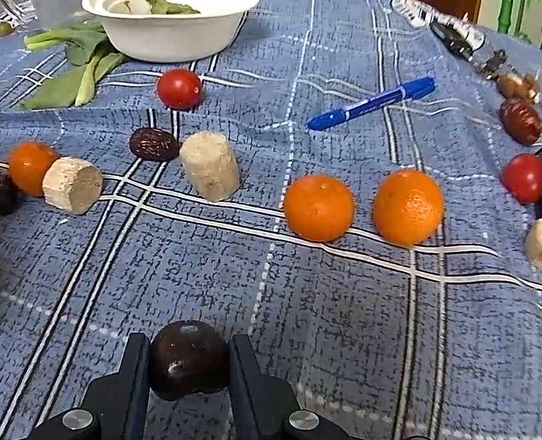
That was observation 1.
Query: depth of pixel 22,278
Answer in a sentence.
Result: Pixel 22,278 lies at roughly 162 millimetres from the camera.
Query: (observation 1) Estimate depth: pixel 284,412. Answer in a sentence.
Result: The range from the camera to pixel 284,412 is 80 millimetres.
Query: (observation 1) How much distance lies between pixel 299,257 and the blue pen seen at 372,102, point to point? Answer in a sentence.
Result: Measured in 3D, the distance from pixel 299,257 to the blue pen seen at 372,102 is 144 millimetres.
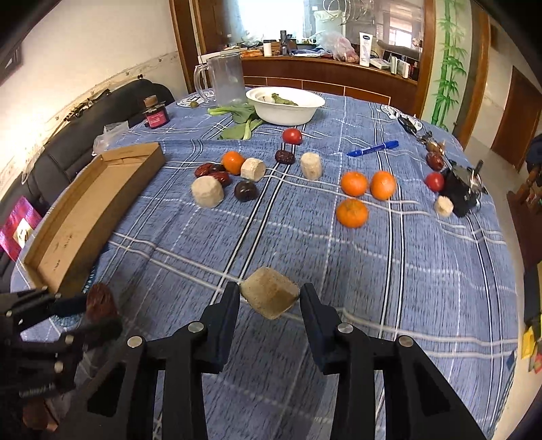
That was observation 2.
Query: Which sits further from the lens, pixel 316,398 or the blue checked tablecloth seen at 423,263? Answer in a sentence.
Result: Of the blue checked tablecloth seen at 423,263 and pixel 316,398, the more remote from the camera is the blue checked tablecloth seen at 423,263.
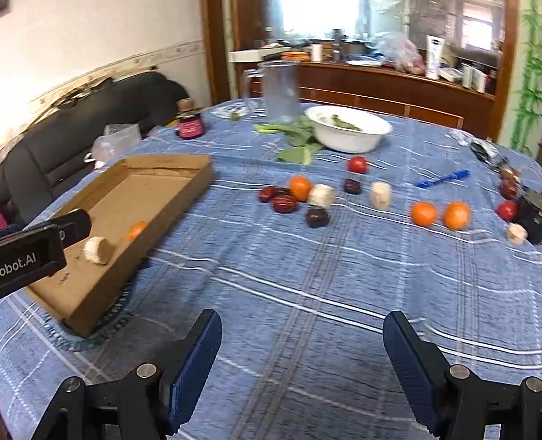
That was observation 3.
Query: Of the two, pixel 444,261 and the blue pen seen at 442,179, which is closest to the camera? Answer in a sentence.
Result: The nearer to the camera, of pixel 444,261 and the blue pen seen at 442,179, is pixel 444,261.
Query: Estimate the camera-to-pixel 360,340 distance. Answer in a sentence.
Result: The range from the camera to pixel 360,340 is 203 millimetres.
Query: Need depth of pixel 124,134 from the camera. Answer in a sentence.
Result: Pixel 124,134 is at a depth of 924 millimetres.
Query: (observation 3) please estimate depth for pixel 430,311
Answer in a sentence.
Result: Pixel 430,311 appears at a camera distance of 210 millimetres.
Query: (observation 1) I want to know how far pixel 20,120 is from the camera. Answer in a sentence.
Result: From the lens, pixel 20,120 is about 238 millimetres away.
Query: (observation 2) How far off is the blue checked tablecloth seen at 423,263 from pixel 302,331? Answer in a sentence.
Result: Going straight from pixel 302,331 to the blue checked tablecloth seen at 423,263 covers 147 millimetres.
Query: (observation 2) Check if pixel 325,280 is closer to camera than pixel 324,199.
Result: yes
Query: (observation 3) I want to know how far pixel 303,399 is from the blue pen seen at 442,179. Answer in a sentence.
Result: Pixel 303,399 and the blue pen seen at 442,179 are 380 millimetres apart.
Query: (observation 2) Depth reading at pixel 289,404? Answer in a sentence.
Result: In camera coordinates, pixel 289,404 has a depth of 116 millimetres.
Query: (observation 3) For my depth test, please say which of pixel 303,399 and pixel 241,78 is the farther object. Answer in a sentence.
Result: Measured from the camera, the farther of pixel 303,399 and pixel 241,78 is pixel 241,78.
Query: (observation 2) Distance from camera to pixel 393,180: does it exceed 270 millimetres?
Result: no
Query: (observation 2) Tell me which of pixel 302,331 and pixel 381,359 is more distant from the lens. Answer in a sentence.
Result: Ranking pixel 302,331 and pixel 381,359 by depth, the farther comes out as pixel 302,331.
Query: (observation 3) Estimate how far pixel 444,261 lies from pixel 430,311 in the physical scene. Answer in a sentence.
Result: The direct distance between pixel 430,311 and pixel 444,261 works out to 77 millimetres.
